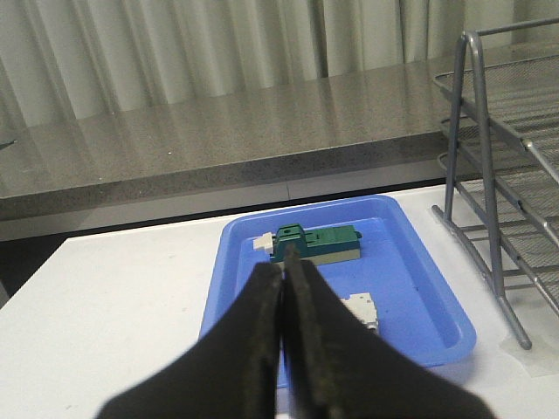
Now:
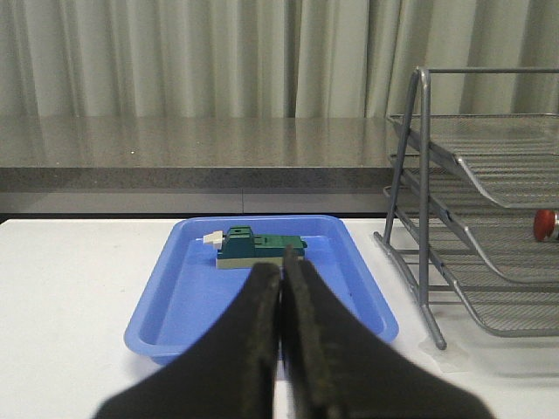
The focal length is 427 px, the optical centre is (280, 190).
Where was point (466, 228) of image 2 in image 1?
[545, 223]
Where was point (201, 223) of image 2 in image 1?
[249, 222]
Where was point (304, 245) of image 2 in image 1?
[358, 236]
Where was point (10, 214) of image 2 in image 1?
[64, 233]
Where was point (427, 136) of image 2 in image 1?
[485, 113]
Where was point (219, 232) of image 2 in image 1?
[268, 234]
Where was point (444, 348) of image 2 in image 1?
[529, 347]
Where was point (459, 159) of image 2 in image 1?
[528, 144]
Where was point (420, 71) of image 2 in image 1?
[468, 36]
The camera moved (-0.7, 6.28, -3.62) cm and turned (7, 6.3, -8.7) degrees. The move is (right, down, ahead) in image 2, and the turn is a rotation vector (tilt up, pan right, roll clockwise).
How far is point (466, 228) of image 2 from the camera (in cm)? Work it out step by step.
Same point in image 1: (545, 223)
Lens distortion: small
Without the rotation = (545, 223) rotated by (-7, -6.3, 8.7) degrees = (478, 308)
Disparity in y = 308 - 228 = 80 px
Pixels from centre = 308 - 190 = 118 px
Depth = (focal length · move down - pixels from centre · move ahead) / disparity = (427 · 6.28 - 118 · (-3.62)) / 80 = (2681.56 - (-427.16)) / 80 = 3108.72 / 80 = 38.9 cm
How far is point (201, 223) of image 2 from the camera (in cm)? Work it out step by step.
Same point in image 1: (249, 222)
Lens distortion: small
Without the rotation = (249, 222) rotated by (-7, -6.3, 8.7) degrees = (192, 267)
Disparity in y = 267 - 223 = 44 px
Pixels from centre = 267 - 190 = 77 px
Depth = (focal length · move down - pixels from centre · move ahead) / disparity = (427 · 6.28 - 77 · (-3.62)) / 44 = (2681.56 - (-278.74)) / 44 = 2960.3 / 44 = 67.3 cm
